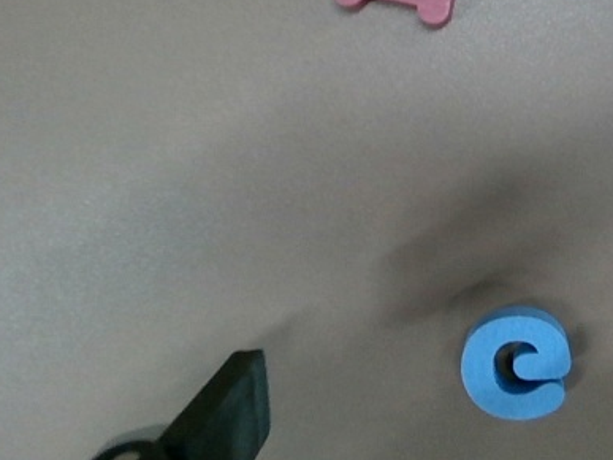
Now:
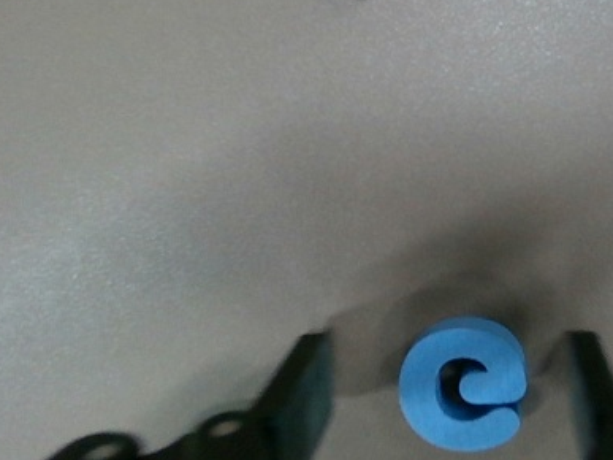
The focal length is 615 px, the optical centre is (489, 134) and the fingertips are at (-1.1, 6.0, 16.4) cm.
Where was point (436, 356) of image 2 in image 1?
[494, 339]
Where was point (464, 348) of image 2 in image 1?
[518, 333]
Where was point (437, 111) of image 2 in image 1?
[486, 121]
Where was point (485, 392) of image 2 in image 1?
[536, 370]
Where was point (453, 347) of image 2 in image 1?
[508, 332]
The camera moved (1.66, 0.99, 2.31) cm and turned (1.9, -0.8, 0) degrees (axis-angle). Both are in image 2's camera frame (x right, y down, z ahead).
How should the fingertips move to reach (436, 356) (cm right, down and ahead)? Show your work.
Same point in image 1: (494, 339)
Lens distortion: small
Corrected for the turn = (494, 339) rotated by (-1.9, 0.8, 0) degrees = (503, 362)
Disparity in x = 503 - 436 = 67 px
Pixels from centre = 503 - 489 = 14 px
Depth = (focal length · move right - pixels from centre · move ahead) / disparity = (615 · 1.66 - 14 · 2.31) / 67 = (1020.9 - 32.34) / 67 = 988.56 / 67 = 14.8 cm
Right of the camera = (x - centre x) · depth / focal length = (436 - 489) · 14.8 / 615 = -1.3 cm
Down from the camera = (y - centre y) · depth / focal length = (356 - 134) · 14.8 / 615 = 5.3 cm
Offset = (right, down, depth) - fingertips = (-1.3, 5.3, 14.8) - (-1.1, 6.0, 16.4) = (-0.2, -0.7, -1.6) cm
Between the fingers? yes
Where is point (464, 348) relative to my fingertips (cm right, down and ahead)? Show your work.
Same point in image 1: (518, 333)
Lens distortion: small
Corrected for the turn = (518, 333) rotated by (-1.9, 0.8, 0) degrees = (527, 356)
Disparity in x = 527 - 464 = 63 px
Pixels from centre = 527 - 489 = 38 px
Depth = (focal length · move right - pixels from centre · move ahead) / disparity = (615 · 1.66 - 38 · 2.31) / 63 = (1020.9 - 87.78) / 63 = 933.12 / 63 = 14.8 cm
Right of the camera = (x - centre x) · depth / focal length = (464 - 489) · 14.8 / 615 = -0.6 cm
Down from the camera = (y - centre y) · depth / focal length = (348 - 134) · 14.8 / 615 = 5.1 cm
Offset = (right, down, depth) - fingertips = (-0.6, 5.1, 14.8) - (-1.1, 6.0, 16.4) = (0.5, -0.9, -1.6) cm
Between the fingers? yes
